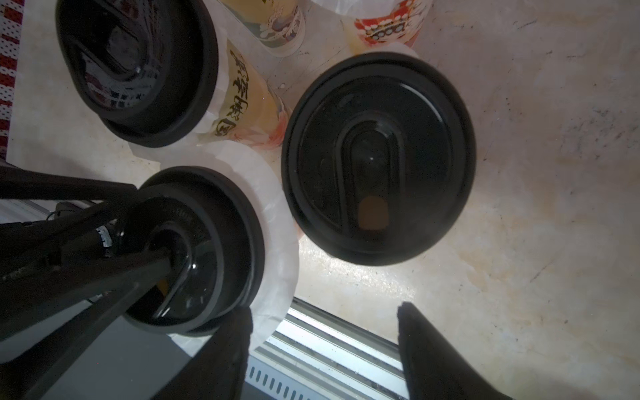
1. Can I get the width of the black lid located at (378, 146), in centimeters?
roughly 8.2 cm
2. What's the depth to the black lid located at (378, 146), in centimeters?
roughly 9.5 cm
